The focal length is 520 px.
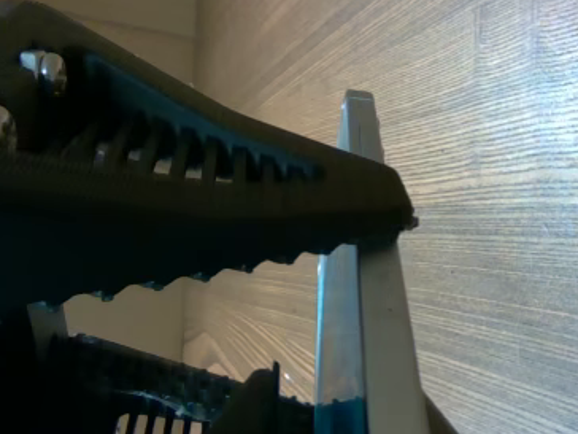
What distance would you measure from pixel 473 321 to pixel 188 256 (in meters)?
0.21

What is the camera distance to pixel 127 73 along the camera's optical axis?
0.294ft

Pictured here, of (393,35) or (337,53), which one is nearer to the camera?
(393,35)

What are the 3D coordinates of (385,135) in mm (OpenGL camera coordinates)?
(63, 52, -328)

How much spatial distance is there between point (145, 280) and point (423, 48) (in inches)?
10.61

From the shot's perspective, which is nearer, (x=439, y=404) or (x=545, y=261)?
(x=545, y=261)

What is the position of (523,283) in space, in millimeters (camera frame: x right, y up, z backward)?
(105, -30, -223)

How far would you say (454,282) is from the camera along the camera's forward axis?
265mm

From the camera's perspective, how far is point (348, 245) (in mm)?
89

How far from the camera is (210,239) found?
69mm

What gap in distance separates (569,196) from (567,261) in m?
0.03

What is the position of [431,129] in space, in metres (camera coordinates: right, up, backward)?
(0.081, 0.050, -0.286)

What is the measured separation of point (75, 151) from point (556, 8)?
211 mm

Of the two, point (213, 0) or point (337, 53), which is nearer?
point (337, 53)

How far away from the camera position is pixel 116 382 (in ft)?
0.47

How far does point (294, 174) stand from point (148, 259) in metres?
0.03

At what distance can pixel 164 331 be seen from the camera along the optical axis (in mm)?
809

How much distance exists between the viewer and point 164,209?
0.07 meters

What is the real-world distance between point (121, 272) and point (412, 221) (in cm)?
4.7

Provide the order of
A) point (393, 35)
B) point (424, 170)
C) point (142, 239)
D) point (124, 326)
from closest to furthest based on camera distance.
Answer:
point (142, 239)
point (424, 170)
point (393, 35)
point (124, 326)

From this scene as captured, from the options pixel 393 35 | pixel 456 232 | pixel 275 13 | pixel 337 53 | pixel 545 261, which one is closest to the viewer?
pixel 545 261

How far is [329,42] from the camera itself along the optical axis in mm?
406

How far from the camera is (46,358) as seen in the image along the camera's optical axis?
0.456 feet
